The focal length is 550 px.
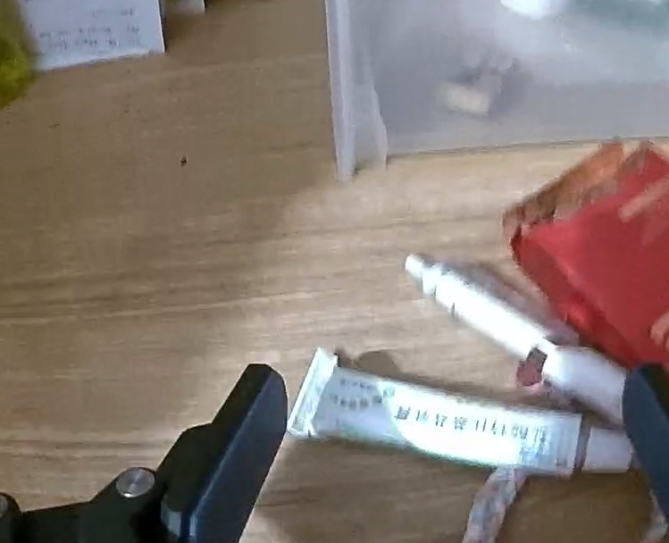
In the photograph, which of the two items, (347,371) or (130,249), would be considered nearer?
(347,371)

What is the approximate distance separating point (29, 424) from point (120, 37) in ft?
0.67

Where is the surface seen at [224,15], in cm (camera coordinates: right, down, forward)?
(-6.9, -14.4, 29.0)

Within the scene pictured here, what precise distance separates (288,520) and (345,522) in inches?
0.57

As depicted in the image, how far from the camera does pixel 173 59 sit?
0.868 feet

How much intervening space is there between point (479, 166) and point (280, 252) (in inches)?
3.16

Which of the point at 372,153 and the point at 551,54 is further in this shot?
the point at 372,153

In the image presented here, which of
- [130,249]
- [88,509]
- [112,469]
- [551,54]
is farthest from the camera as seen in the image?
[130,249]

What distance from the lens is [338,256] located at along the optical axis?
0.18m

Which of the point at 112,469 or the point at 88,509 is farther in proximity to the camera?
the point at 112,469

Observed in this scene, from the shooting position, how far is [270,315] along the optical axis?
16.7 cm

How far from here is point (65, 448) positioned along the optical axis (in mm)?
145

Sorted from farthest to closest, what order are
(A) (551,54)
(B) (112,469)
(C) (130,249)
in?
(C) (130,249) → (A) (551,54) → (B) (112,469)

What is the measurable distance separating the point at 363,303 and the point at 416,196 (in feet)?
0.16

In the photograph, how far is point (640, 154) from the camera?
0.15m

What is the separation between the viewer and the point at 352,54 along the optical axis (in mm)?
158

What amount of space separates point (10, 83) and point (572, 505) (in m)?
0.32

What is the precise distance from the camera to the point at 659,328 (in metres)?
0.12

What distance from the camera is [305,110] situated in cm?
22.6

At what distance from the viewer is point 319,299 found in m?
0.17

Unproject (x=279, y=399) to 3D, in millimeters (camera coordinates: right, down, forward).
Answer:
(-12, 27, 113)

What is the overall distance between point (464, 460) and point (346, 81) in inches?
4.57

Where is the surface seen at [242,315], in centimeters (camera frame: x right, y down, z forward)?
(-2.9, 1.4, 16.8)
